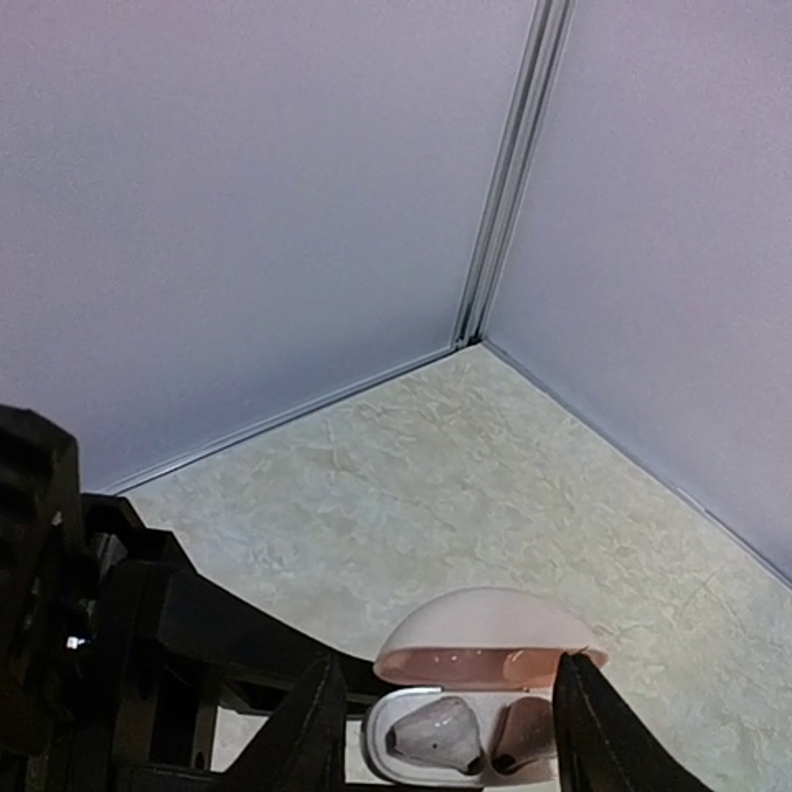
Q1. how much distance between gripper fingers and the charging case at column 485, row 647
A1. 1 centimetre

